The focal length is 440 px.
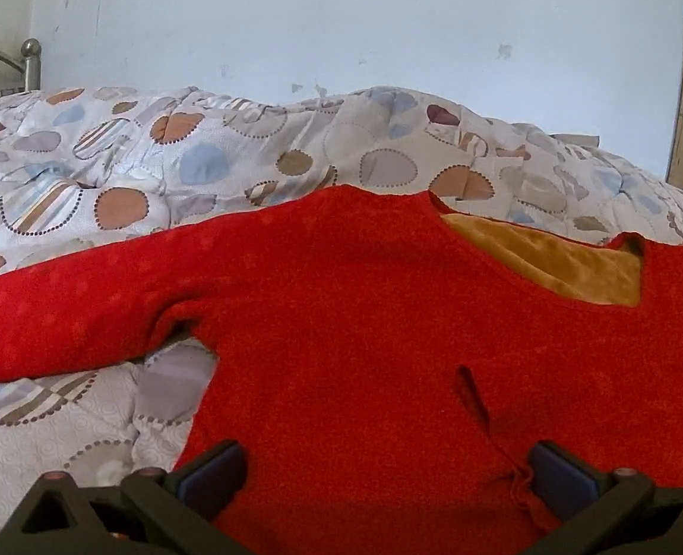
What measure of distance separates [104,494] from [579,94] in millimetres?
1428

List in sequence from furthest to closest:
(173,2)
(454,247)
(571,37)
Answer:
(173,2) > (571,37) > (454,247)

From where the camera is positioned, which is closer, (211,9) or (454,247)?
(454,247)

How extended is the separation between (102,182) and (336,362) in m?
0.357

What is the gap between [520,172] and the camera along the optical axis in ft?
1.391

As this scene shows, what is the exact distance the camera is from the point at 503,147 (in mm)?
470

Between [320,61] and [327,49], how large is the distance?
43mm

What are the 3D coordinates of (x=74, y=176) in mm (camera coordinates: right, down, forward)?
(-278, -113, 391)

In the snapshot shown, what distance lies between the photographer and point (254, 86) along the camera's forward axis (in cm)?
126.9

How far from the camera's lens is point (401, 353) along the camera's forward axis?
0.170m

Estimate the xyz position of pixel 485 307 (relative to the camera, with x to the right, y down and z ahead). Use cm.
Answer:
(6.9, 1.4, 20.4)

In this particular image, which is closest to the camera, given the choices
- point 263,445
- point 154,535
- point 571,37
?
point 154,535

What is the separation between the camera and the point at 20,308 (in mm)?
208

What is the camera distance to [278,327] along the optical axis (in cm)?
18.7

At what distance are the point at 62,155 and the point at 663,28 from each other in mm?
1577

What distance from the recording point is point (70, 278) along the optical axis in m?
0.230

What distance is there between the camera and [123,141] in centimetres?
44.8

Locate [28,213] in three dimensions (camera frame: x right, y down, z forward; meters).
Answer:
(-0.282, -0.068, 0.322)

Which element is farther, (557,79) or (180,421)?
(557,79)

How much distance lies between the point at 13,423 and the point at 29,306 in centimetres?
8.9

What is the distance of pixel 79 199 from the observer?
346 millimetres

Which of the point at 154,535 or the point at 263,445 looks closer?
the point at 154,535

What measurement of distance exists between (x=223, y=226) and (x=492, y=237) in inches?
6.93
